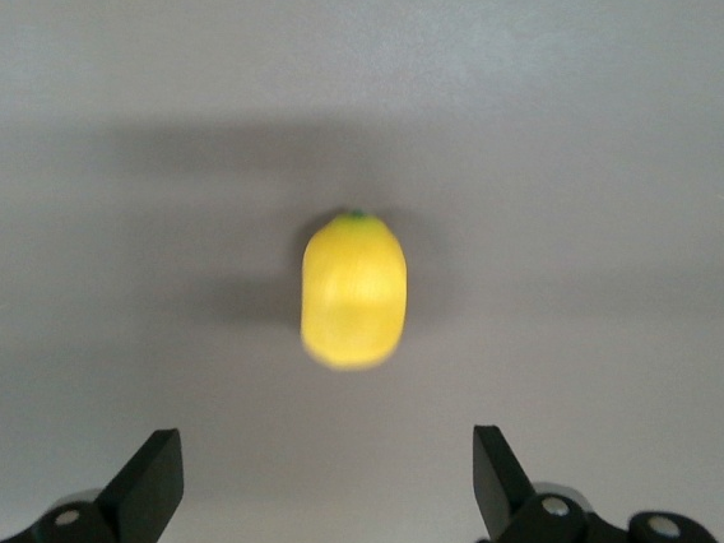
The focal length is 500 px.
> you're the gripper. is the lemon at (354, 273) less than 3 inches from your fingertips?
no
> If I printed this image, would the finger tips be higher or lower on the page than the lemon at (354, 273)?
lower
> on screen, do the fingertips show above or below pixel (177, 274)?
below
